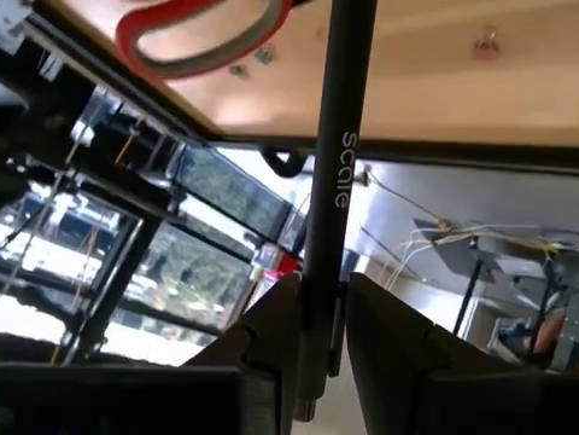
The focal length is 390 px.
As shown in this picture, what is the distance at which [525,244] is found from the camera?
2.917 m

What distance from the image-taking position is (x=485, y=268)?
3700 millimetres

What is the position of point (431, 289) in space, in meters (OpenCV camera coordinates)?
(1.992, 1.011, 5.479)

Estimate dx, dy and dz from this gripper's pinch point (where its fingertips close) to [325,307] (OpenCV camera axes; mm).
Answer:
(0, 3, -9)

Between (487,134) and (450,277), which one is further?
(450,277)

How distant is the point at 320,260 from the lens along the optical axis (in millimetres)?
98

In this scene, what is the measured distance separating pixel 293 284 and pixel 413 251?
454.7 cm

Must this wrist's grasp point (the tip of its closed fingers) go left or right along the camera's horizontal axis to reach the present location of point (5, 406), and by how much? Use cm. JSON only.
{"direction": "left", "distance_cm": 3.5}

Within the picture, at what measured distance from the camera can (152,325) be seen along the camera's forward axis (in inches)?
160.55

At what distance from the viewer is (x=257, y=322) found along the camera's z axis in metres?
0.073

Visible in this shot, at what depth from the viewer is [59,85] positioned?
2.703 ft

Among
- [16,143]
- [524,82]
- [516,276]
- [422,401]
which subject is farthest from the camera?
[516,276]

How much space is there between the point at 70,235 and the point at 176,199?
2.577 m

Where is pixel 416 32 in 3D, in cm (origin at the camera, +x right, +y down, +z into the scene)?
(9.2, -13.3, 28.1)

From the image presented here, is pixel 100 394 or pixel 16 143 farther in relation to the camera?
pixel 16 143

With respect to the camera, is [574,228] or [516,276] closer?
[574,228]

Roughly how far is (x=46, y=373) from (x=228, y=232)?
2.785m

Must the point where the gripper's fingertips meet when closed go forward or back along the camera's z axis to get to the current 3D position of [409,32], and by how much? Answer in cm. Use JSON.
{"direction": "forward", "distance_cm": 17.4}

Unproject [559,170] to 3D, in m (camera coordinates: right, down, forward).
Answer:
(0.232, -0.040, 0.335)

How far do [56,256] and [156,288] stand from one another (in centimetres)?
107.0

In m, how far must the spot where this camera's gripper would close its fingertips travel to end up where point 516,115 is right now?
0.291

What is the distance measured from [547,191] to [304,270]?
245.9cm

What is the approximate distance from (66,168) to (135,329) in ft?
11.598

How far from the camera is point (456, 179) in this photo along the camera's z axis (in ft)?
7.996

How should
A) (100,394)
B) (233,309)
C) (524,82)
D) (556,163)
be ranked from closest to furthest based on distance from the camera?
(100,394)
(524,82)
(556,163)
(233,309)

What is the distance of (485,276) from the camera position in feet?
12.750

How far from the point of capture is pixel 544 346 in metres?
2.888
